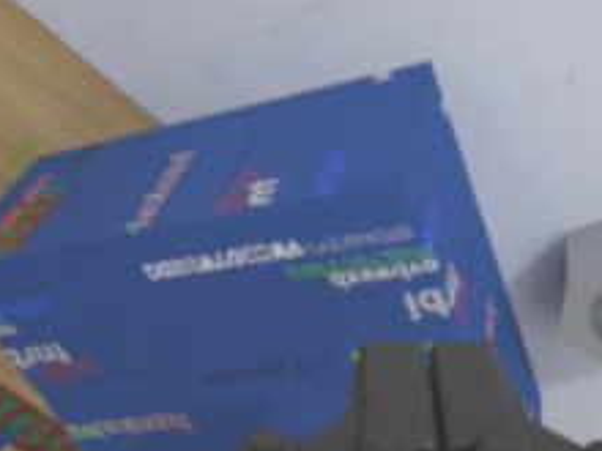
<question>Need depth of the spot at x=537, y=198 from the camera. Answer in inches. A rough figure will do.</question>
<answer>approx. 9 in</answer>
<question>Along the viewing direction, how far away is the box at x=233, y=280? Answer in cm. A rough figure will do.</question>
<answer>approx. 19 cm</answer>
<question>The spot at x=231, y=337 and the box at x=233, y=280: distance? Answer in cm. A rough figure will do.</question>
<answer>approx. 2 cm</answer>
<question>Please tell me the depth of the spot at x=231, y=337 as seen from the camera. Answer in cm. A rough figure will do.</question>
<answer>approx. 20 cm</answer>
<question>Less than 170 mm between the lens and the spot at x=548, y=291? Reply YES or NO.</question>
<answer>NO</answer>
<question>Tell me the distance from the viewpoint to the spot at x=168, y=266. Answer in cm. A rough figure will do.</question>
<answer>approx. 19 cm</answer>
